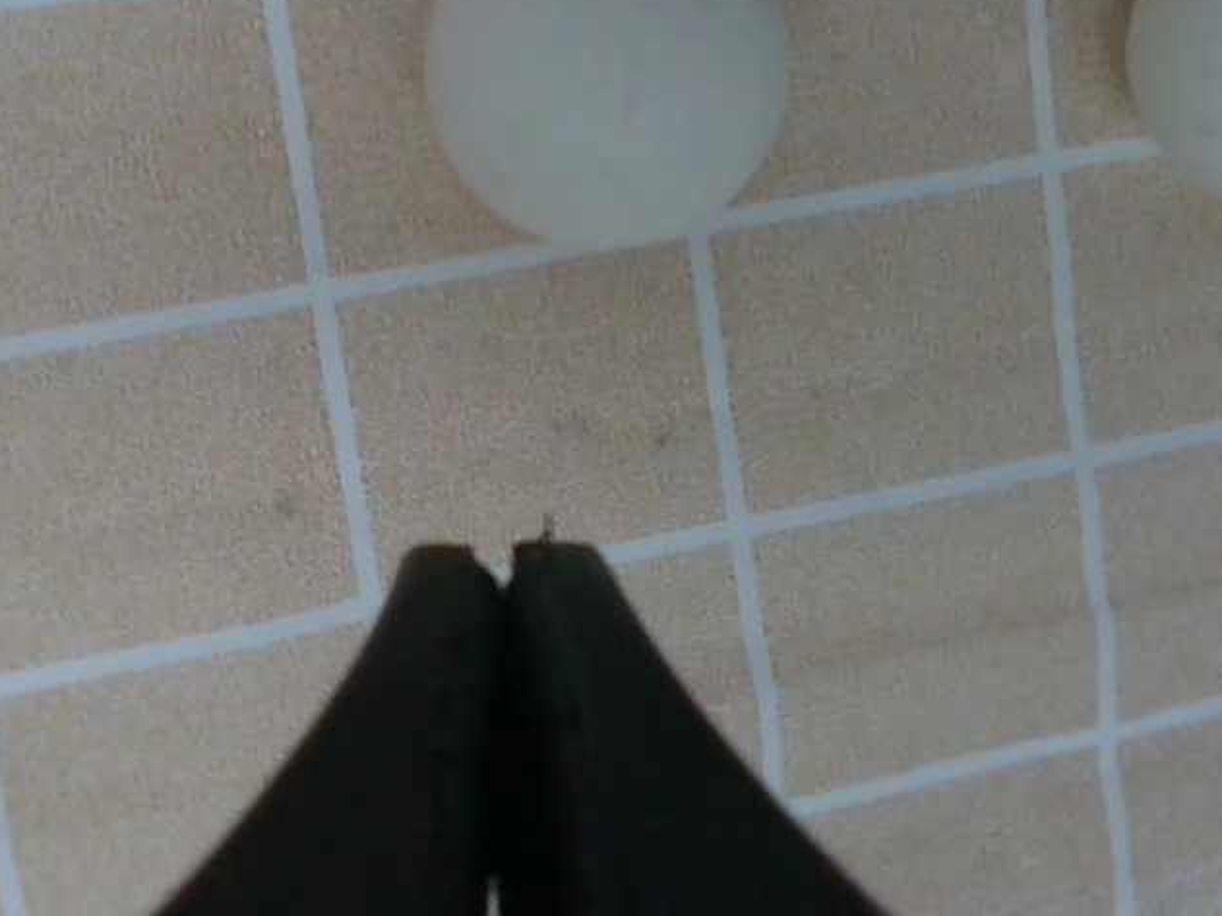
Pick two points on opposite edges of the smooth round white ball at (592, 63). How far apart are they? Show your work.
Real size ≈ 3.8 cm
Edges: (427, 63), (789, 63)
Size in pixels = 789 - 427 = 362 px
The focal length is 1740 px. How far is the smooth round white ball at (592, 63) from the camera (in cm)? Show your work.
Distance = focal length · real size / size in pixels = 1740 · 3.8 / 362 = 18.3 cm
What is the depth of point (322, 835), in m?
0.08
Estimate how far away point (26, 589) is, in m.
0.20
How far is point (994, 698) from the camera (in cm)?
23.0
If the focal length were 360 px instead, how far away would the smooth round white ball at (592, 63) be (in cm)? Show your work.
Distance = focal length · real size / size in pixels = 360 · 3.8 / 362 = 3.8 cm
